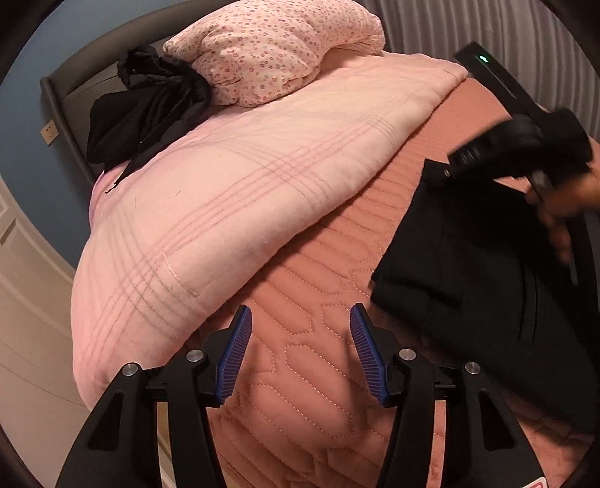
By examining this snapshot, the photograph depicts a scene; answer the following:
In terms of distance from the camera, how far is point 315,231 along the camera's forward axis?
0.21 m

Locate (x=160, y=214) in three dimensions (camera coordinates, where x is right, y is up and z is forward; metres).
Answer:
(-0.113, 0.030, 0.161)

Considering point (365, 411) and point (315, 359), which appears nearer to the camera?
point (365, 411)

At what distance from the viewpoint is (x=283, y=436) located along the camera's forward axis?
0.11m

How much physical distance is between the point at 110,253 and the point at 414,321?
226 millimetres

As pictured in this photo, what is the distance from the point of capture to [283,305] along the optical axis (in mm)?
171

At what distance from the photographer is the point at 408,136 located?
28.3 cm

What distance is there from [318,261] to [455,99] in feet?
1.92

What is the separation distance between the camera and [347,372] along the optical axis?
0.433 feet

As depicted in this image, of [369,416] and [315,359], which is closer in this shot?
[369,416]

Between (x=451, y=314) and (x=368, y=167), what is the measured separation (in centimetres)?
16.8

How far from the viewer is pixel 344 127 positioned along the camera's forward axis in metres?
0.25

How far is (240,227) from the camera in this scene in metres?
0.16

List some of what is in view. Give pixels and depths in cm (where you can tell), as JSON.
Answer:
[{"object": "black pants", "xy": [488, 274], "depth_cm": 12.6}, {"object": "headboard", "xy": [71, 101]}, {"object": "pale pink blanket", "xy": [233, 195], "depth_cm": 17.2}, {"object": "crumpled black garment", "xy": [150, 101], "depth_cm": 39.7}, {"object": "flowered pillow", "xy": [278, 49]}]

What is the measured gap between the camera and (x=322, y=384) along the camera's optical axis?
0.13 m

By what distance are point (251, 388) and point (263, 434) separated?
0.03 meters

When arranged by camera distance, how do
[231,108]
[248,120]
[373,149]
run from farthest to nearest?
[231,108], [248,120], [373,149]

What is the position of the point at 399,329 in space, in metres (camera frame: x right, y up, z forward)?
(0.063, -0.051, 0.142)
